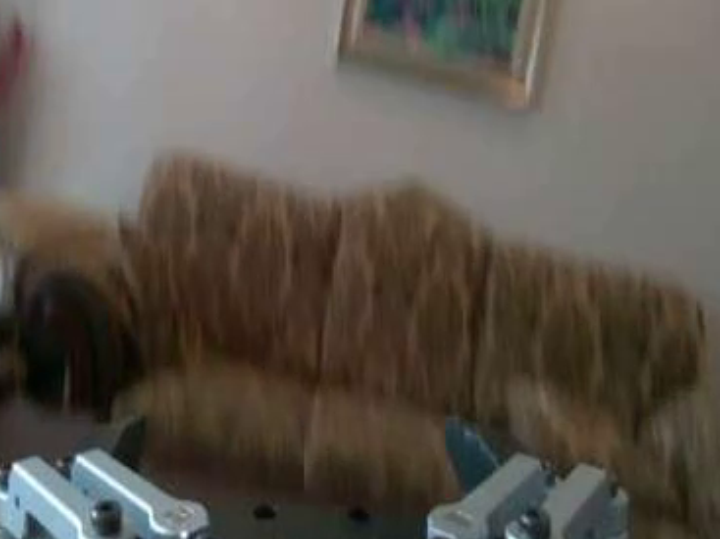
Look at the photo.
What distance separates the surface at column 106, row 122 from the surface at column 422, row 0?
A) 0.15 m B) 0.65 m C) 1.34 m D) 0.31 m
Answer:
C)
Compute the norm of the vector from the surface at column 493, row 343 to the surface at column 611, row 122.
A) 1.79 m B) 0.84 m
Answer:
B)
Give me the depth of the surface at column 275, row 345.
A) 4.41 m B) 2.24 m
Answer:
B)
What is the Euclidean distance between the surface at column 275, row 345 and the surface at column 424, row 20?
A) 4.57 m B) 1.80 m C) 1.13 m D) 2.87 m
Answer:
C)
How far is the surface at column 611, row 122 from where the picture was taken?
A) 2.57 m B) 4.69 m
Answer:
A)
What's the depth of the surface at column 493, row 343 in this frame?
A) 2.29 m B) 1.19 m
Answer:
A)
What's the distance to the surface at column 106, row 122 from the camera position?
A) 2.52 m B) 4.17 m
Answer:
A)
